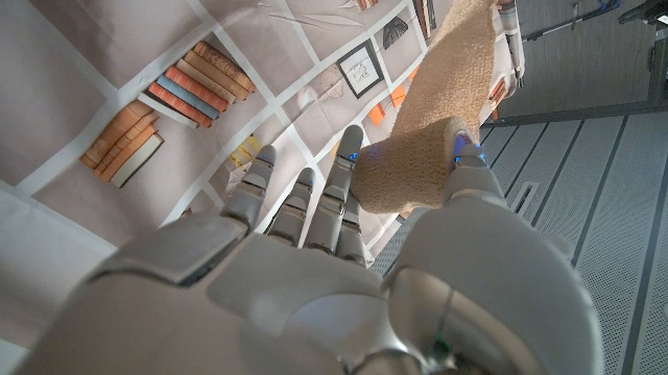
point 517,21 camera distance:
90.8cm
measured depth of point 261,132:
43.9cm
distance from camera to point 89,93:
32.4cm
